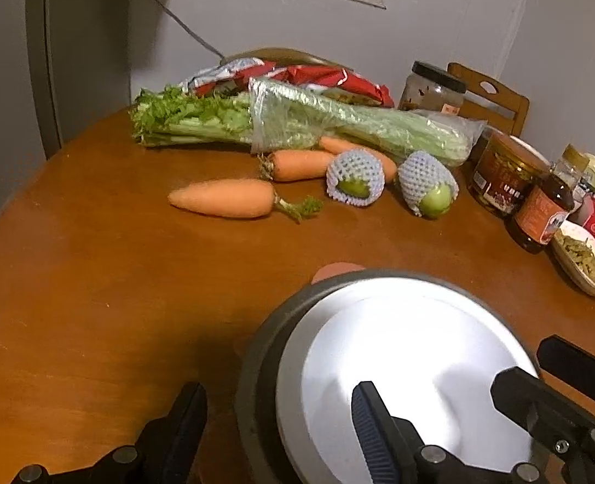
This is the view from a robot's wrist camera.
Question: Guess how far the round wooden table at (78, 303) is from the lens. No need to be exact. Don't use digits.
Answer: Nineteen centimetres

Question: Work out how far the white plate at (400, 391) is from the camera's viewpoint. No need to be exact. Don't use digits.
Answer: Thirteen centimetres

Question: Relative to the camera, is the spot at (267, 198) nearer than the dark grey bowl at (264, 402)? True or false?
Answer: False

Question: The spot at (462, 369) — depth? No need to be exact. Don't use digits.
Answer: Thirteen centimetres

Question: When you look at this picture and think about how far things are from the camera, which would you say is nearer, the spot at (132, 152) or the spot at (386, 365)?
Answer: The spot at (386, 365)

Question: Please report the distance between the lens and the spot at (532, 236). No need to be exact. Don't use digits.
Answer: Thirty-five centimetres

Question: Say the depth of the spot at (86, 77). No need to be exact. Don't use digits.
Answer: Seventy-three centimetres

